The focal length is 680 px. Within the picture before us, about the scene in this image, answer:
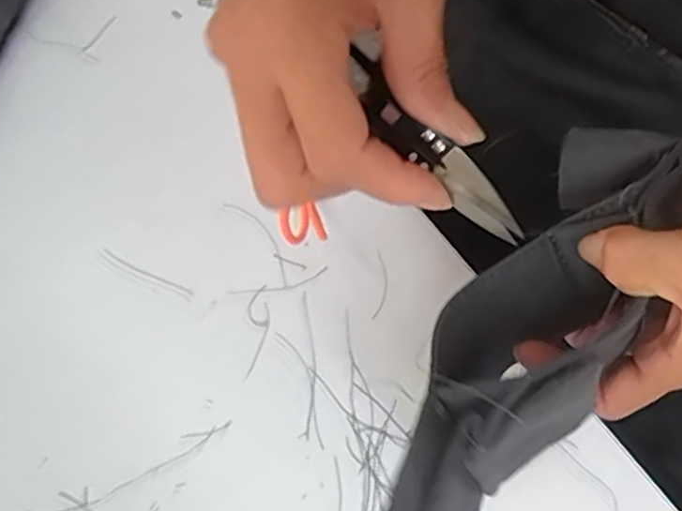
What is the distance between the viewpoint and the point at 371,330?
0.324 metres

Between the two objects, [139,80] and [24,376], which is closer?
[24,376]

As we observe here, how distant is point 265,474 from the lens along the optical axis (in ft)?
1.021

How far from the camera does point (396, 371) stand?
0.315 metres

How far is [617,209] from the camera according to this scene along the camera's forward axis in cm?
22.4

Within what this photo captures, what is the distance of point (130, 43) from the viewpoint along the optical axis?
390 millimetres

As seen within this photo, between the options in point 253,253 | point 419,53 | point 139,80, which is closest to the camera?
point 419,53

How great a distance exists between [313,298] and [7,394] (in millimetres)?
142

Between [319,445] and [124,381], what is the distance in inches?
3.78

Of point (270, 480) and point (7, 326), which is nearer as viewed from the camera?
point (270, 480)

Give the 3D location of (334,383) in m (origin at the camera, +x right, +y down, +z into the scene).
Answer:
(-0.001, 0.059, 0.319)

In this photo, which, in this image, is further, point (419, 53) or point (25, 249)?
point (25, 249)

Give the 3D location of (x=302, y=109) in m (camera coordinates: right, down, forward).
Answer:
(-0.009, -0.039, 0.186)

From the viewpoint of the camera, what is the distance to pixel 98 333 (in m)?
0.345

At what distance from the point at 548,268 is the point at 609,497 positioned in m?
0.120

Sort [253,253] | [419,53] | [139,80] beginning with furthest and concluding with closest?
[139,80], [253,253], [419,53]

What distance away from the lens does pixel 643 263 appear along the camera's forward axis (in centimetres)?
19.7

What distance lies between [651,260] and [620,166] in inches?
2.25

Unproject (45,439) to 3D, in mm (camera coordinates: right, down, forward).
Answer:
(-127, 82, 334)

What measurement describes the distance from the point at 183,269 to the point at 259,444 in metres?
0.091

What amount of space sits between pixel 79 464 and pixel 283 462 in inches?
3.53

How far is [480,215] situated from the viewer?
20.9cm

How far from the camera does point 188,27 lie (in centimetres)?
39.0
